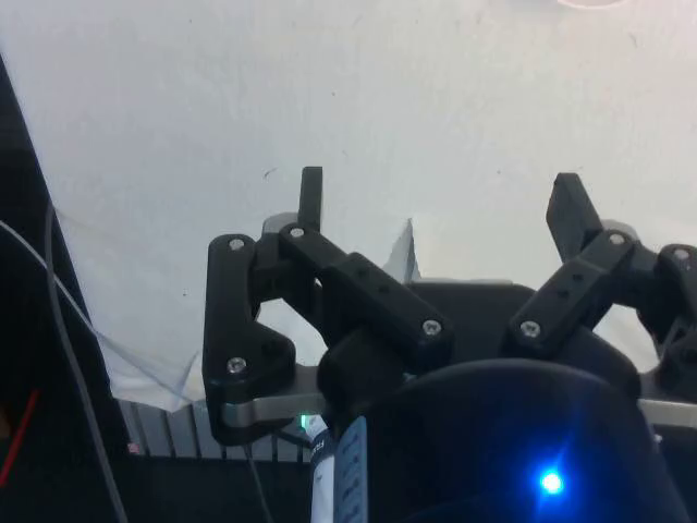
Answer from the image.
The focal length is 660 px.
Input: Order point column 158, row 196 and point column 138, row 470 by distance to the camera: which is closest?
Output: Point column 158, row 196.
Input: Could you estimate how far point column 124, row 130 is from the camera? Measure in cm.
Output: About 62.9 cm.
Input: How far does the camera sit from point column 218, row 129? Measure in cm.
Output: About 62.5 cm.
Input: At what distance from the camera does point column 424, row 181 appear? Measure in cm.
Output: About 66.3 cm.
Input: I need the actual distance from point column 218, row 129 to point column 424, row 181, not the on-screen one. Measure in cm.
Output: About 20.6 cm.
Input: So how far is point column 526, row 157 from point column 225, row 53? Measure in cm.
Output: About 29.5 cm.
